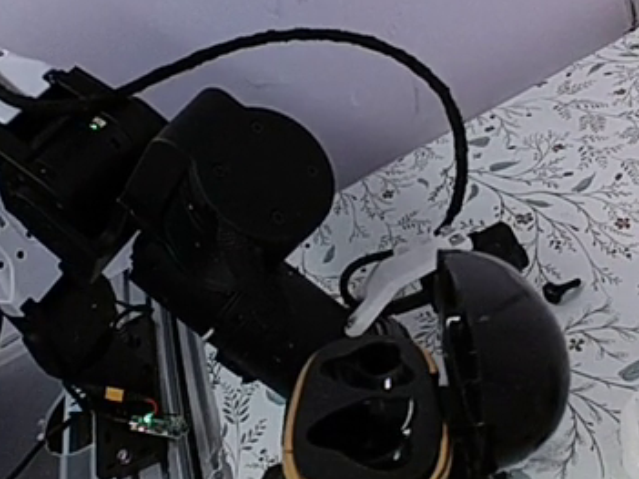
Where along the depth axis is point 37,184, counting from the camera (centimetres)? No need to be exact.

It's 26cm away.

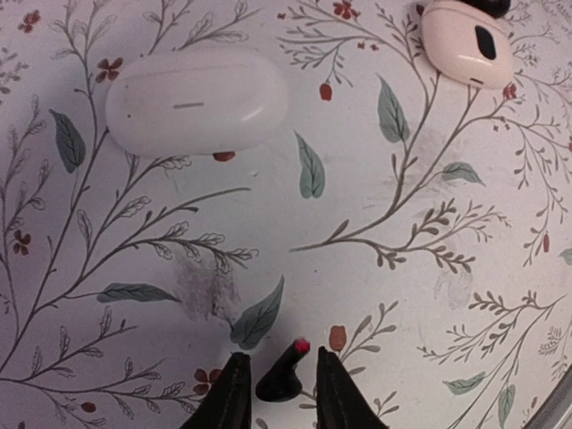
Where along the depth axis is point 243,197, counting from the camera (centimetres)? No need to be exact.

It's 11cm away.

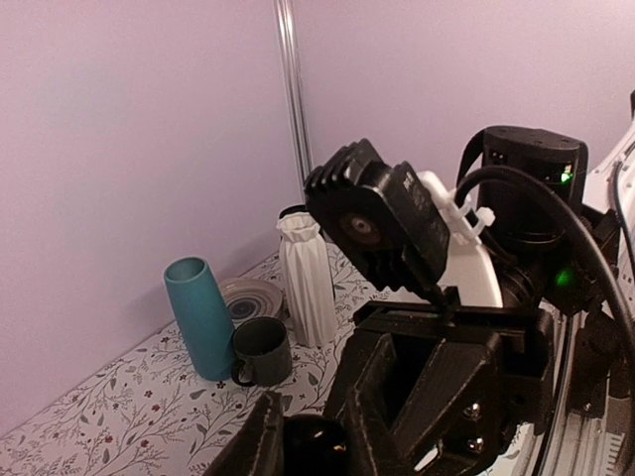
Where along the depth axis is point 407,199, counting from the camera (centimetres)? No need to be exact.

It's 10cm away.

